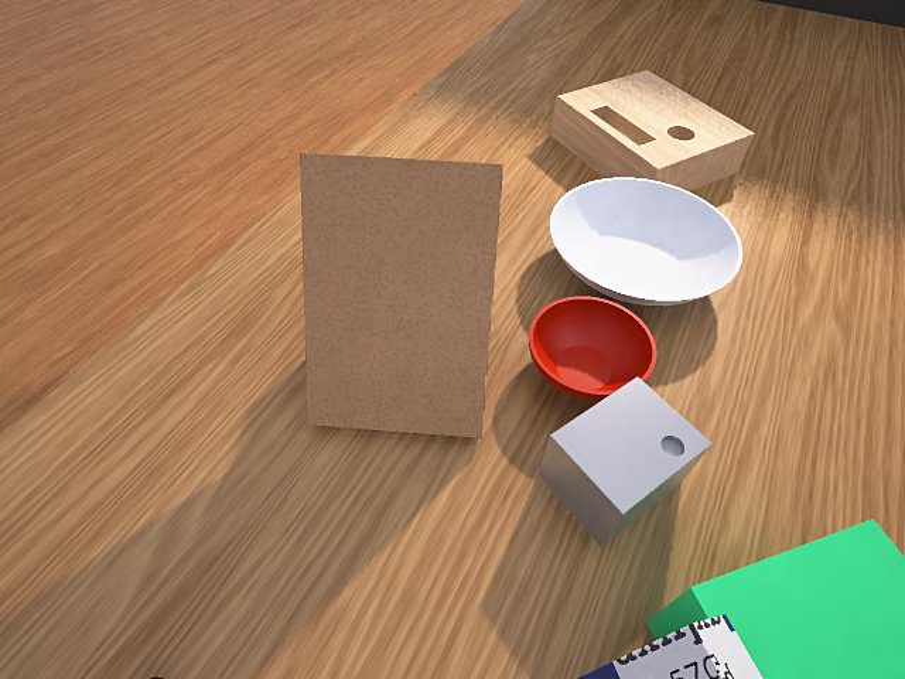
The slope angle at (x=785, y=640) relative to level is 0 degrees.
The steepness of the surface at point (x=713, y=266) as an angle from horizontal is 47 degrees.
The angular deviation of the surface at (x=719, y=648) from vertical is 52 degrees.
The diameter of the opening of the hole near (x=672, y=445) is 1.4 centimetres.
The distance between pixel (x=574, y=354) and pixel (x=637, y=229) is 16.8 centimetres.
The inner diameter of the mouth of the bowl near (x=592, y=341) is 8.5 centimetres.
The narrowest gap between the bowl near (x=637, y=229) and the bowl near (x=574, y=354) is 0.8 centimetres.
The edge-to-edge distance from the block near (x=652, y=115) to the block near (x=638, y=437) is 25.3 centimetres.
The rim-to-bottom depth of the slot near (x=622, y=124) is 1.4 centimetres.
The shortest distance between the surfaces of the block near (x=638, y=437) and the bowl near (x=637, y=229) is 8.5 centimetres.
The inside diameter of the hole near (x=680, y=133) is 2.7 centimetres.
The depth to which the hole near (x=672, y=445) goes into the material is 0.5 centimetres.
